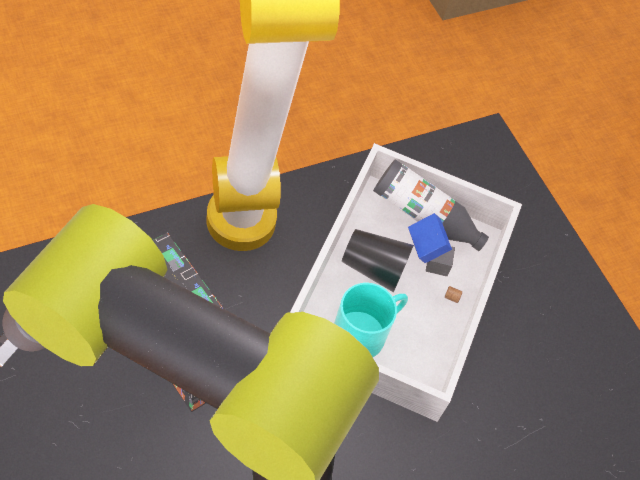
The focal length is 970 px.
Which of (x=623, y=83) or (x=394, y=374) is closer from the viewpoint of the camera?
(x=394, y=374)

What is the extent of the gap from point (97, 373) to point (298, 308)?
305 millimetres

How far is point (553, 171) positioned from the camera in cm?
261.1

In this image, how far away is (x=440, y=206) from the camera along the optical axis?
5.081ft

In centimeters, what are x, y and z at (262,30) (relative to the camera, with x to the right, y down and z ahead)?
(-5.9, -21.7, 100.0)

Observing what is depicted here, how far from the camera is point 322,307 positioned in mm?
1501

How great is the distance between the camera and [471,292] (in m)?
1.552

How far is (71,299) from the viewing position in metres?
0.876

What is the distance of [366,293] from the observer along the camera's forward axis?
1451mm

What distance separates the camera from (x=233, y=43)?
2.701m

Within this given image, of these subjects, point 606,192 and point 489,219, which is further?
point 606,192

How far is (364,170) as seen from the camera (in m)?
1.562

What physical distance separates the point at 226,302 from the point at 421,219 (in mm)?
342

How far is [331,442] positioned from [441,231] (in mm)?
723

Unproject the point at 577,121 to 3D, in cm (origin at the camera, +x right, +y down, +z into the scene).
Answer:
(72.4, -33.3, 271.8)

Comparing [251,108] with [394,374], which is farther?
[394,374]

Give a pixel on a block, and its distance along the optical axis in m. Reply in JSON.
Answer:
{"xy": [441, 264], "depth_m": 1.533}

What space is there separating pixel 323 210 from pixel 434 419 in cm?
39.5

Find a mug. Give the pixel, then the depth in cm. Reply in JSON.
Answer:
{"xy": [369, 314], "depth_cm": 150.0}
